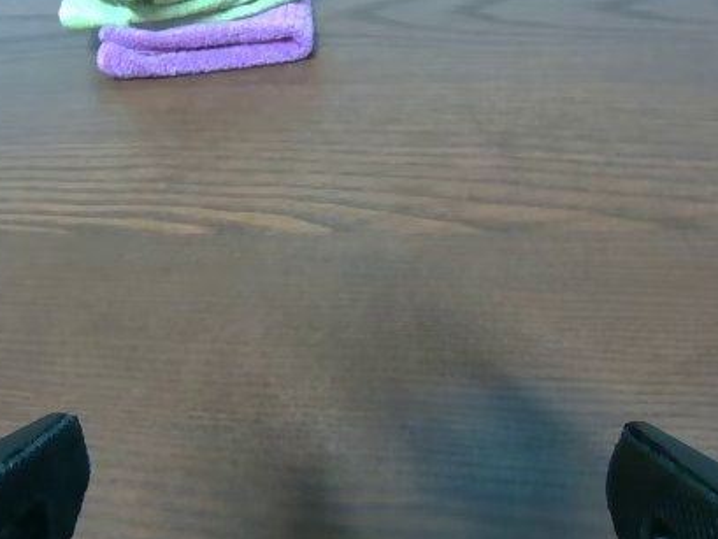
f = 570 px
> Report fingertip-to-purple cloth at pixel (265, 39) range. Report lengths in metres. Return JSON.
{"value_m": 0.362}
